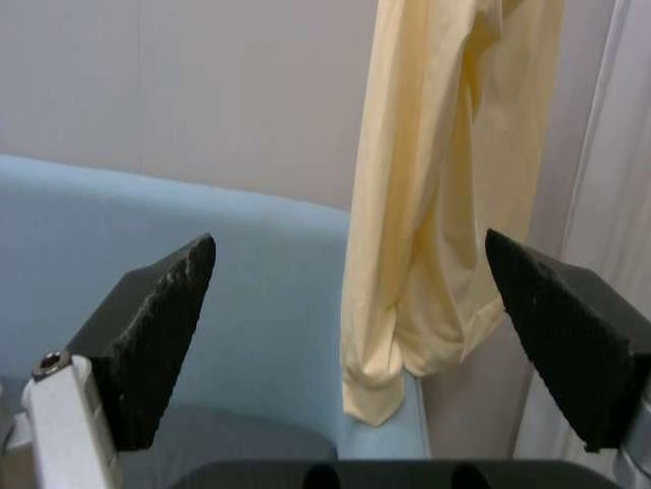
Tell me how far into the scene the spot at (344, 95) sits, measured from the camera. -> 30.8 inches
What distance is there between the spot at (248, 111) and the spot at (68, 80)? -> 17.8 inches
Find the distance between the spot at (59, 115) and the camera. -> 32.4 inches
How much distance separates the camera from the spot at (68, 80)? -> 31.9 inches
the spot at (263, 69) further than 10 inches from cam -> yes
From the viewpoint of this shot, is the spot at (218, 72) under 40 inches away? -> yes
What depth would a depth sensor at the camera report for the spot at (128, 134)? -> 32.6 inches
